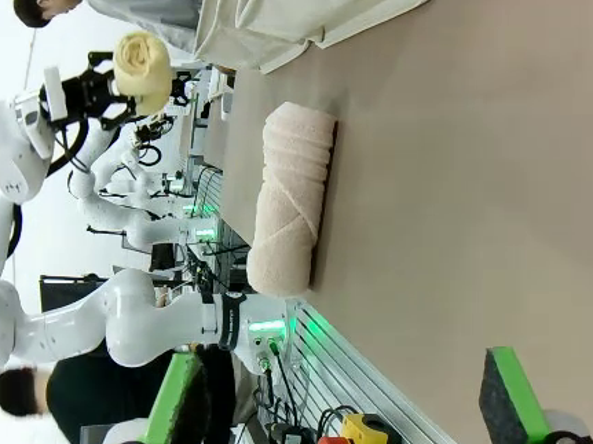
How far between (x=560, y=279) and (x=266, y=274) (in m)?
0.365

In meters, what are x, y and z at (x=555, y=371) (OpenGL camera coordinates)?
(0.137, -0.081, -0.234)

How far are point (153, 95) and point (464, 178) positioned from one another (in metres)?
0.554

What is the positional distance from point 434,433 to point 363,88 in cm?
41.7

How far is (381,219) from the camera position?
43.5cm

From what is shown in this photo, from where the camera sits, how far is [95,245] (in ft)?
16.920

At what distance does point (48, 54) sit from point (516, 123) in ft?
18.786

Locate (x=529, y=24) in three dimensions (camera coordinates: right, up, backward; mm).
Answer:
(142, 126, -271)

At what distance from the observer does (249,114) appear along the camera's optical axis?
99.6 centimetres

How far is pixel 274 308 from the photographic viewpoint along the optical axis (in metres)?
1.099

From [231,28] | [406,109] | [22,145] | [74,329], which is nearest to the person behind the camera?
[406,109]

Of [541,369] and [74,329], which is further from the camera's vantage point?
[74,329]

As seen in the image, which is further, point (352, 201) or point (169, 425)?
point (352, 201)

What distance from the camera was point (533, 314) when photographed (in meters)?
0.256

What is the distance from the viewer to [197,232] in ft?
7.675

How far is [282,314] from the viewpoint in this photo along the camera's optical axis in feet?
3.596

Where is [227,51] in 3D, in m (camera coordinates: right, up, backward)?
(-0.113, 0.270, -0.760)

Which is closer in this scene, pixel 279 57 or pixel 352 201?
pixel 352 201

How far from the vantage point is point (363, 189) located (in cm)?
47.6

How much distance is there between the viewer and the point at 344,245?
1.668 ft

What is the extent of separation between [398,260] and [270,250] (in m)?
0.186

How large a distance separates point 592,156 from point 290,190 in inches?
13.91

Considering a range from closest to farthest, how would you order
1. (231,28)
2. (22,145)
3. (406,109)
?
(406,109) → (231,28) → (22,145)
